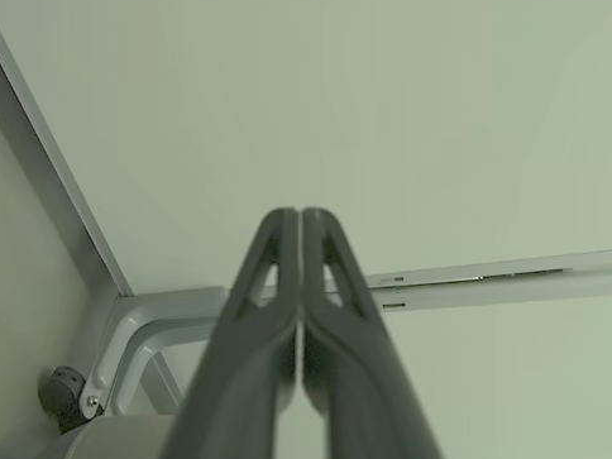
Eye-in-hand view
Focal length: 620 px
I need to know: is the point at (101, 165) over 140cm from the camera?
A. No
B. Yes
A
